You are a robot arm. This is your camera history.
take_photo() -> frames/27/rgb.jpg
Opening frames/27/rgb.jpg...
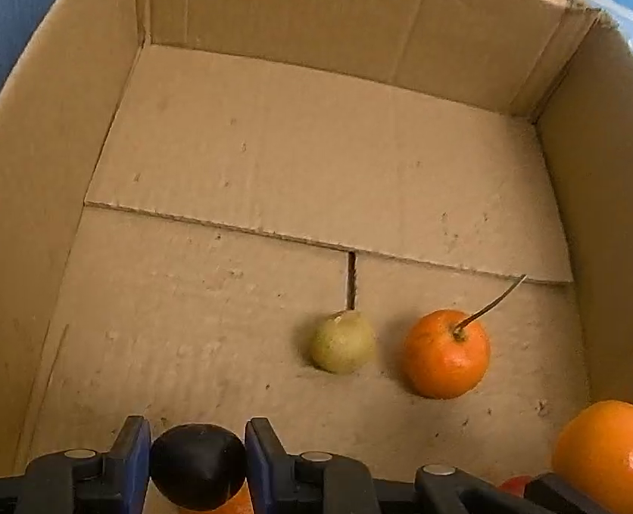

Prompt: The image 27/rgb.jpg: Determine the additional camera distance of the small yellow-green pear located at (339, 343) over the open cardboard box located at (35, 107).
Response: Just about 5.2 cm.

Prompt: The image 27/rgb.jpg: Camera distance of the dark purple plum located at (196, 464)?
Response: The depth is 12.5 cm.

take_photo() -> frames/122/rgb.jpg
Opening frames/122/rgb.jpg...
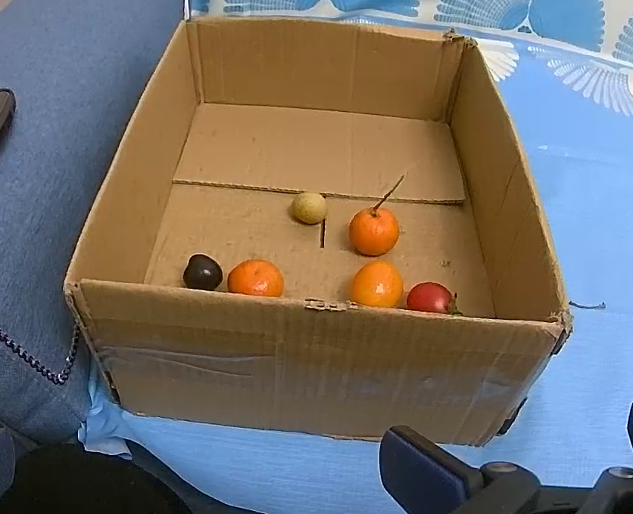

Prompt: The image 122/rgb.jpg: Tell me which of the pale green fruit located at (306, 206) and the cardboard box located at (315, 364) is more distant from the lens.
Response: It's the pale green fruit.

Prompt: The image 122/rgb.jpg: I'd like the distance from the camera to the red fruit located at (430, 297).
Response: 38.4 cm from the camera.

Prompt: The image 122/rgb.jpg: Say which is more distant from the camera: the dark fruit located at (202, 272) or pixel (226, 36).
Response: Pixel (226, 36) is farther.

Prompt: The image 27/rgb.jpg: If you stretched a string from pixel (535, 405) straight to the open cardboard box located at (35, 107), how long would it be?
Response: Estimated: 25.4 cm.

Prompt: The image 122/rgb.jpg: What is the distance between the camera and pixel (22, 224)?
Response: It's 31.7 cm away.

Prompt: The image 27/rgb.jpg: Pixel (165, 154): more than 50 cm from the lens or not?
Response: No

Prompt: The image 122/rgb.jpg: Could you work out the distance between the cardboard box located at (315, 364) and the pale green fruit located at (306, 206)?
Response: I'd say 17.6 cm.

